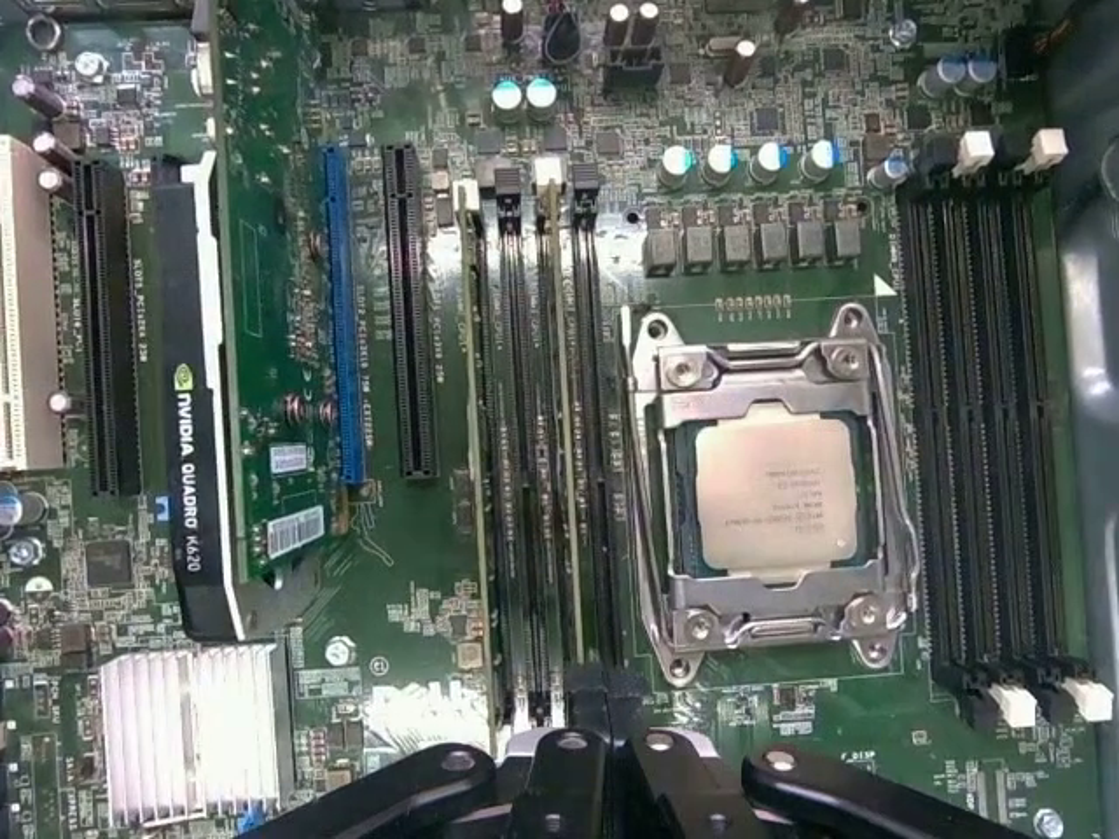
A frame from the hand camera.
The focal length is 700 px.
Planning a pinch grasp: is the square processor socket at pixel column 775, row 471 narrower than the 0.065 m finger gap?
Yes.
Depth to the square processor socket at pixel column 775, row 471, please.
Maybe 0.187 m.
